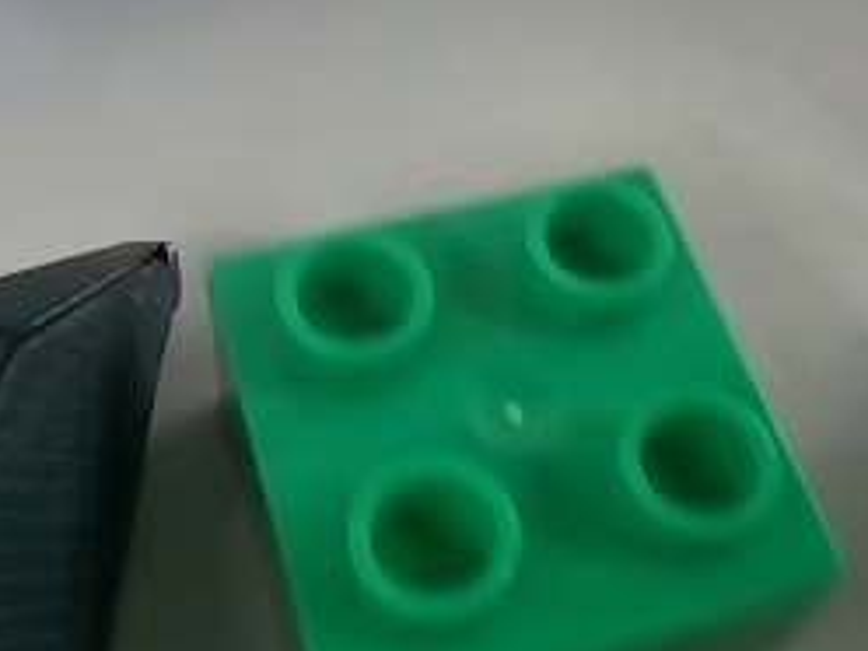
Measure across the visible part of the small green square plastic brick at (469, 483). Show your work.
Real size ~ 3.1 cm
Edge pixels: (274, 532), (767, 411)
Apparent size = sqrt((767 - 274)**2 + (532 - 411)**2) = 508 px
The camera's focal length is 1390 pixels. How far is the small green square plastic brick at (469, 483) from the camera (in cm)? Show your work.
Depth = focal length * real size / apparent size = 1390 * 3.1 / 508 = 8.5 cm
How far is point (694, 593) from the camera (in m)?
0.08
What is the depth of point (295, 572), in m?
0.08
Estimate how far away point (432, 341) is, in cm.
8.9
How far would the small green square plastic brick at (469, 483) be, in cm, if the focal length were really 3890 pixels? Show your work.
Depth = focal length * real size / apparent size = 3890 * 3.1 / 508 = 23.7 cm
